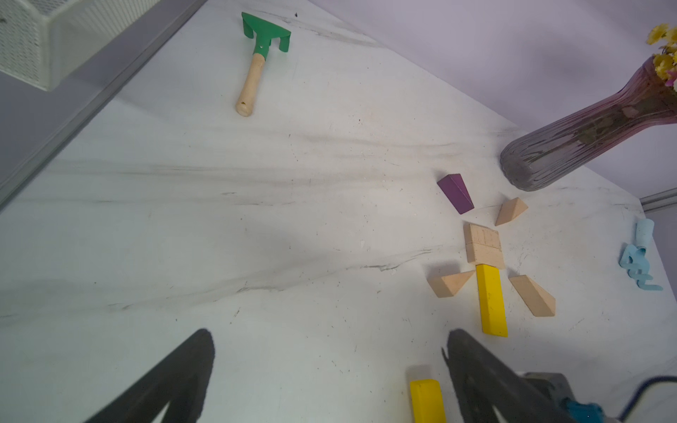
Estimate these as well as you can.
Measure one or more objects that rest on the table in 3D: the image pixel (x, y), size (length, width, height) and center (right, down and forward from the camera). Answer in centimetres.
- wooden triangular block: [446, 286]; [5.2, 2.4, 2.7]; [14.8, 9.3, 32.2] cm

